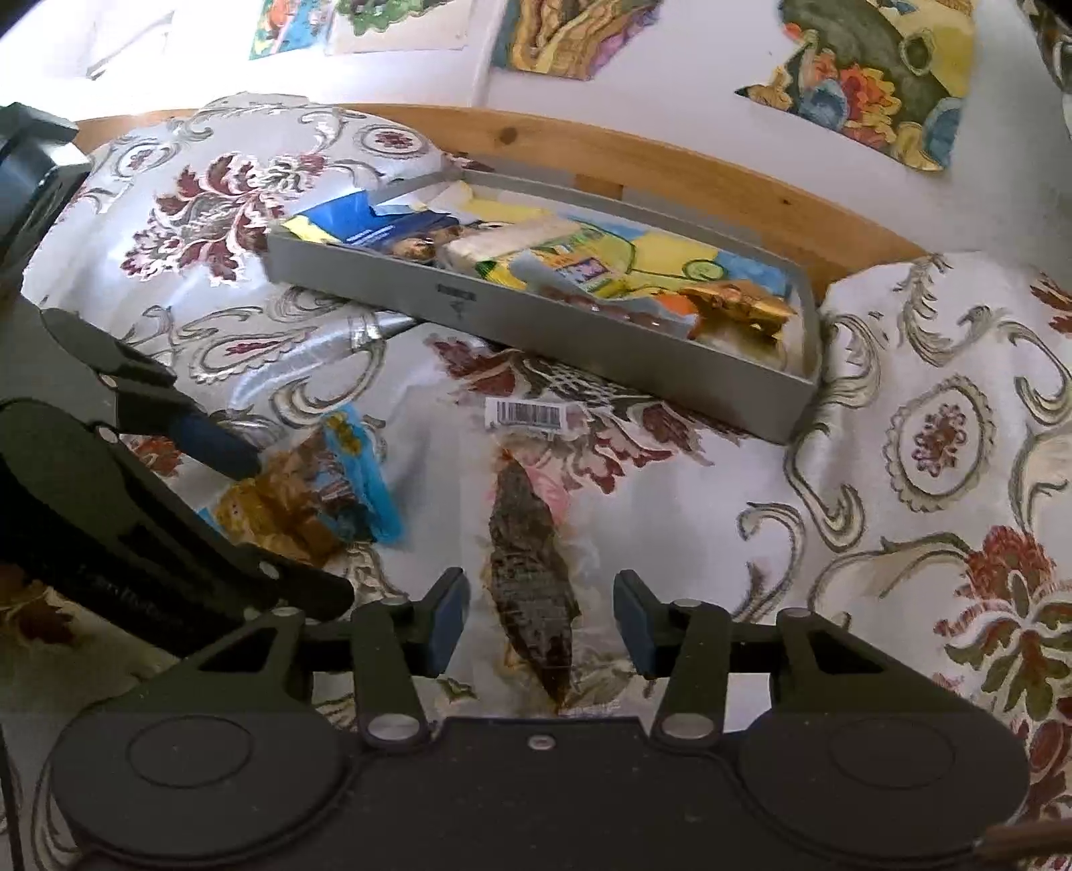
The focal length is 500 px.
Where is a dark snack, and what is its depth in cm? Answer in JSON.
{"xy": [530, 587], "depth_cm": 14.1}
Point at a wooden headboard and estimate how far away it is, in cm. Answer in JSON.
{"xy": [835, 243], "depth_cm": 36.4}
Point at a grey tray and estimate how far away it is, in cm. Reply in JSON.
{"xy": [738, 391], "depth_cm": 21.6}
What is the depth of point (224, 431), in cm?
18.7
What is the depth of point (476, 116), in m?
0.45
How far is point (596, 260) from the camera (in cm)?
32.0
